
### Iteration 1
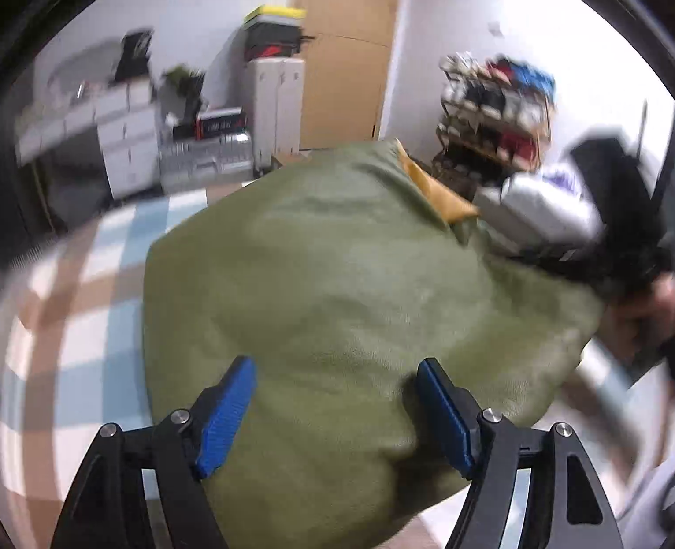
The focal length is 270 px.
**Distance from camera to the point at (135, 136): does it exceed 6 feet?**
nope

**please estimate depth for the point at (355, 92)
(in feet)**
Somewhere near 6.4 feet.


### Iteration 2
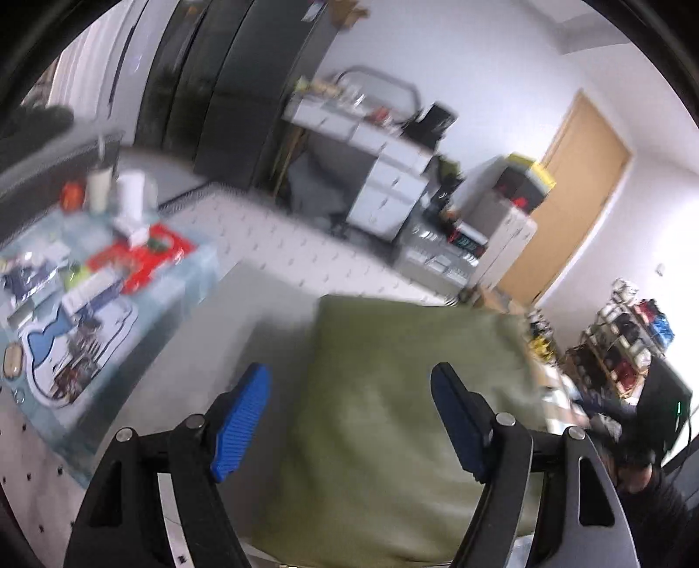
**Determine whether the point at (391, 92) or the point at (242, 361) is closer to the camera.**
The point at (242, 361).

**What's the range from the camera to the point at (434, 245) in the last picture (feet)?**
Roughly 4.8 feet from the viewpoint.

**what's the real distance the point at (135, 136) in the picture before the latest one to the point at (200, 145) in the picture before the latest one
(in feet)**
Around 1.5 feet.

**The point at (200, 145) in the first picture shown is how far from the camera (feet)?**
About 3.7 feet from the camera.

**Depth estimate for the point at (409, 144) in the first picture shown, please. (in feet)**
Roughly 6.3 feet.

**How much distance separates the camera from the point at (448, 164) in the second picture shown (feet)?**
Roughly 5.2 feet from the viewpoint.

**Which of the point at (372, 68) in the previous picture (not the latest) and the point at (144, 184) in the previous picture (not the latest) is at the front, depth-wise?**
The point at (144, 184) in the previous picture (not the latest), I think.

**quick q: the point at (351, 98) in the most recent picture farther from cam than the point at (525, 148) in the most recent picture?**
nope

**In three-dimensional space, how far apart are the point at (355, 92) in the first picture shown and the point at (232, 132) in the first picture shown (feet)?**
Somewhere around 4.2 feet.

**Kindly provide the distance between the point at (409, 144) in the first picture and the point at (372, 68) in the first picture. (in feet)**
Around 2.6 feet, point to point.

